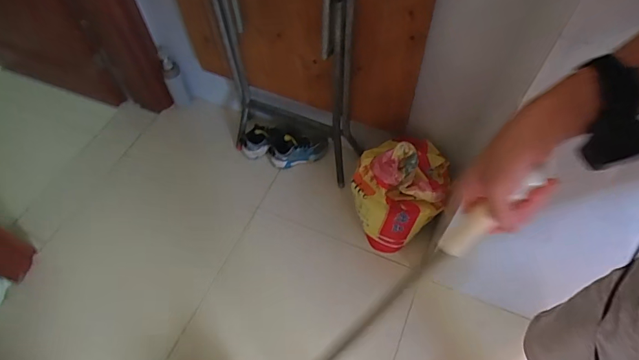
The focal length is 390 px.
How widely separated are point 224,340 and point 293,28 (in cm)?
100.1

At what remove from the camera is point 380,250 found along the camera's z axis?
4.265 feet

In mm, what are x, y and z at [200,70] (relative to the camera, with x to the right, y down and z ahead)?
(-469, -428, 1547)

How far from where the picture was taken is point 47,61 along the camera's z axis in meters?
1.67

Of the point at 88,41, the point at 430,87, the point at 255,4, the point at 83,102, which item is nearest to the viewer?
the point at 255,4

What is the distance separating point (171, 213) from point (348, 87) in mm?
961

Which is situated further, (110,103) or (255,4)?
(110,103)

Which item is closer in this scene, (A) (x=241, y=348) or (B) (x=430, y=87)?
(B) (x=430, y=87)

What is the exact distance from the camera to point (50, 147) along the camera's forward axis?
152.6 cm

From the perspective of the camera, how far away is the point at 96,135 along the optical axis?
1629mm

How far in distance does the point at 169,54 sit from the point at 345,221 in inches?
36.16

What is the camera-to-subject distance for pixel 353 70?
3.552 feet

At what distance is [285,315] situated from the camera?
134.5cm

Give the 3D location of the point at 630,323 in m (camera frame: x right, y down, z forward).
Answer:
(0.373, 0.172, 0.472)

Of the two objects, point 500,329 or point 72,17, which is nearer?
point 500,329

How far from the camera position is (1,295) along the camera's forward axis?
1.28m

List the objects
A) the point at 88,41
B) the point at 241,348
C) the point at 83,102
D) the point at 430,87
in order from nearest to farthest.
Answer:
the point at 430,87 < the point at 241,348 < the point at 88,41 < the point at 83,102

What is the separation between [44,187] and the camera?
1.48m

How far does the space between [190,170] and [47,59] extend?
2.476ft

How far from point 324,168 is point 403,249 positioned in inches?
16.20

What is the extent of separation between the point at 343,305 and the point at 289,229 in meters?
0.32

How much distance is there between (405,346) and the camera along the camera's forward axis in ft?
3.62

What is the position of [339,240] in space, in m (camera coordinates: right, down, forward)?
(0.067, 0.205, 1.338)
